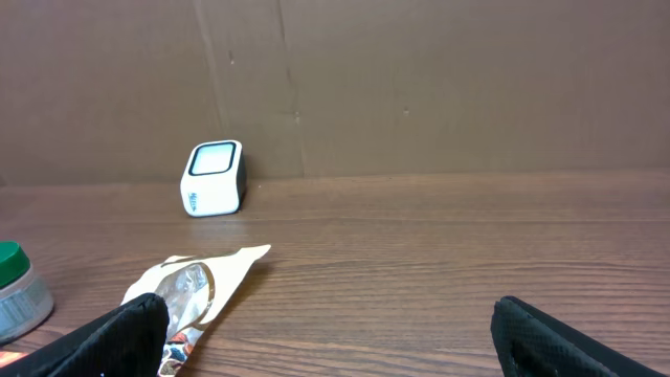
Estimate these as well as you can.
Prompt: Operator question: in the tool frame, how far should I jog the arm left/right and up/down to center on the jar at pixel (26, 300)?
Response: left by 310 millimetres / down by 174 millimetres

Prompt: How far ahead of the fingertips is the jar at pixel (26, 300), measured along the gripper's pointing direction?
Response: 188 millimetres

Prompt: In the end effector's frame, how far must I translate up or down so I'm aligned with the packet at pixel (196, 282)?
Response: down by 154 millimetres

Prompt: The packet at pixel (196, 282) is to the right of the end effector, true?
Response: no

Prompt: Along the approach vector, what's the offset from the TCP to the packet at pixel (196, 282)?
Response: 194 millimetres

